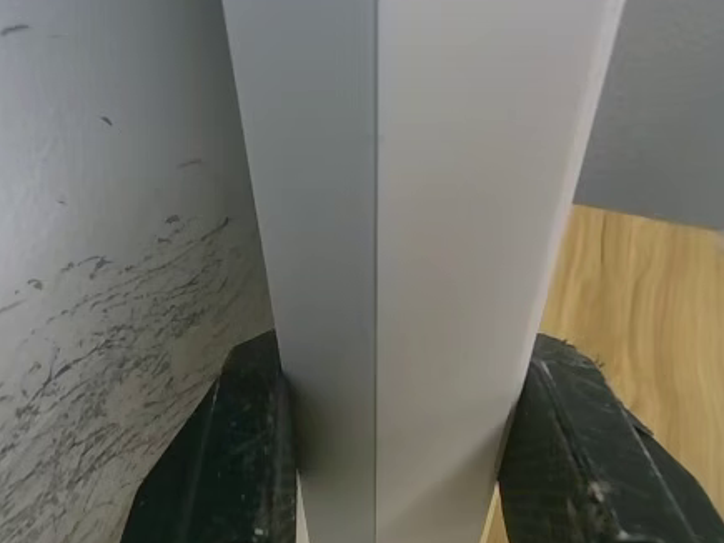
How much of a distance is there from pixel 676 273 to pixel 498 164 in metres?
0.510

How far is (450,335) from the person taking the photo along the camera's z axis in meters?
0.069

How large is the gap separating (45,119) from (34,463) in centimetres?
4.5

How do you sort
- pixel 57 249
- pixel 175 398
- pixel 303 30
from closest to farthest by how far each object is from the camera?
pixel 303 30 < pixel 57 249 < pixel 175 398

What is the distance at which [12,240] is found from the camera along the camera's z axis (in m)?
0.071

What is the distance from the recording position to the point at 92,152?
77 millimetres

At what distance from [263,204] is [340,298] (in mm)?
12

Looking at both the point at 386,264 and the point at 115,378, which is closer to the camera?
the point at 386,264

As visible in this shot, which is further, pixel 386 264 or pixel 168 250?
pixel 168 250

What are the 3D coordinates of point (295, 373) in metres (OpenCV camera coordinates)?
(-0.008, 0.012, 0.074)

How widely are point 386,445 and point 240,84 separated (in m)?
0.045

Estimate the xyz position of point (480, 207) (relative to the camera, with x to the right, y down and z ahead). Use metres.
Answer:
(0.011, -0.006, 0.062)

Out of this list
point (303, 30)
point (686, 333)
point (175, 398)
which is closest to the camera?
point (303, 30)

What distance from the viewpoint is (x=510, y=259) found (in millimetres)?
64

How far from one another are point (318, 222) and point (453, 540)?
57mm

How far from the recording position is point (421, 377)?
0.236 ft

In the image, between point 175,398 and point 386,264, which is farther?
point 175,398

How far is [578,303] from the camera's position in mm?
481

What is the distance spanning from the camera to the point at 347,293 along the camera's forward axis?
67 millimetres

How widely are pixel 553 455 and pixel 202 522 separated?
1.40 inches

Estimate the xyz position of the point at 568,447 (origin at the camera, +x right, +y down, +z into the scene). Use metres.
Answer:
(0.020, 0.017, 0.065)

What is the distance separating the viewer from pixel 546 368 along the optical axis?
0.253 ft

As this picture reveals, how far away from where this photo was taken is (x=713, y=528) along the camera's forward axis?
62 mm
